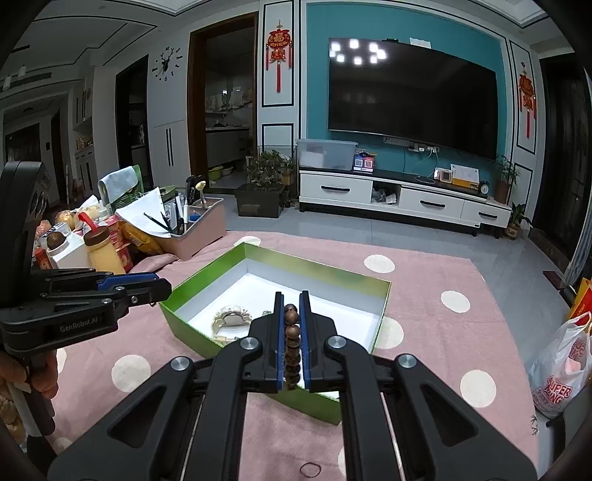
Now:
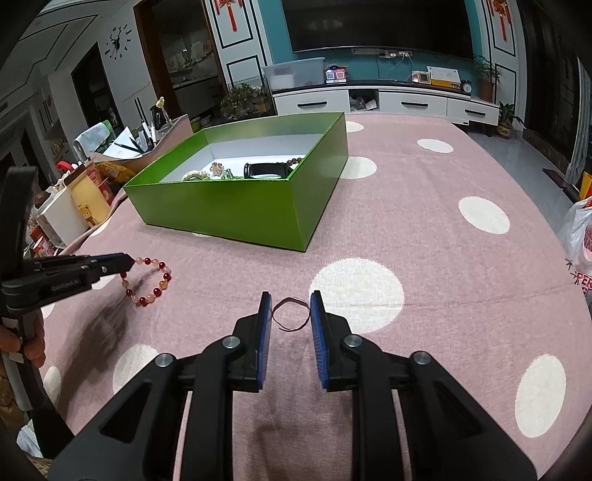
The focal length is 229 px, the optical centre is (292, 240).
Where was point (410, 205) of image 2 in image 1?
hidden
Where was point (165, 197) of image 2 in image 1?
[213, 348]
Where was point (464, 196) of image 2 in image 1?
[467, 371]
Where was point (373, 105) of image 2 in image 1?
[393, 199]
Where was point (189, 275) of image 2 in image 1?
hidden
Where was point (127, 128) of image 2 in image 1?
[158, 189]
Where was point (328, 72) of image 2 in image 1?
[357, 159]
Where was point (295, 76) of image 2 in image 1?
[325, 156]
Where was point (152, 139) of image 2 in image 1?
[184, 219]
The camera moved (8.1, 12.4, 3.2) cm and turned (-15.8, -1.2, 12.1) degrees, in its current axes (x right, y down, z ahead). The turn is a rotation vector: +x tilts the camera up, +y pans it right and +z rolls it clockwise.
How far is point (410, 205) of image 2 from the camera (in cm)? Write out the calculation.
Same point in image 1: hidden, so can't triangulate
Depth ≈ 22.6 cm
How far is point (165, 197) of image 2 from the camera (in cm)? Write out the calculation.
Same point in image 1: (213, 348)
Lens distortion: too large to triangulate
Depth ≈ 23.1 cm
